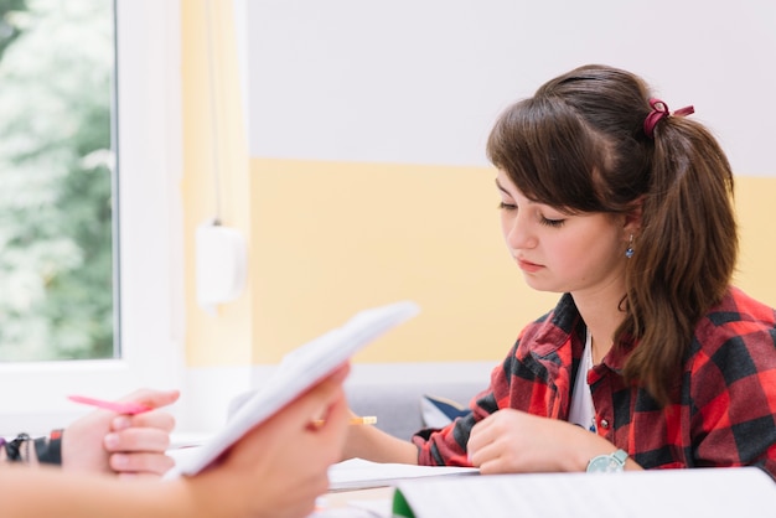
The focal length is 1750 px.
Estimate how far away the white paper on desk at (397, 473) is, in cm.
143.4
